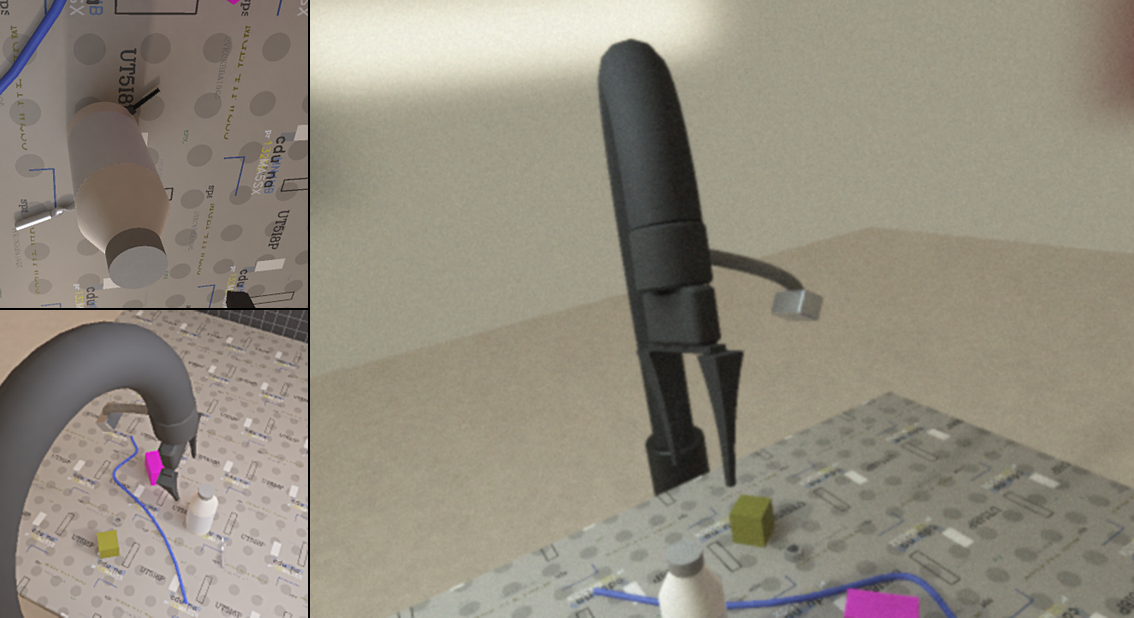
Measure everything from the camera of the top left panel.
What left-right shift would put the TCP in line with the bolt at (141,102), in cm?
right 1.3 centimetres
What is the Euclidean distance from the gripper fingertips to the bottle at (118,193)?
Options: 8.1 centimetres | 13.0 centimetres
8.1 centimetres
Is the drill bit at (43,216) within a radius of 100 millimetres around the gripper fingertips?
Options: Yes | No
No
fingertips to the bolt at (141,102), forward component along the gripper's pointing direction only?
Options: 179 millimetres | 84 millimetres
179 millimetres
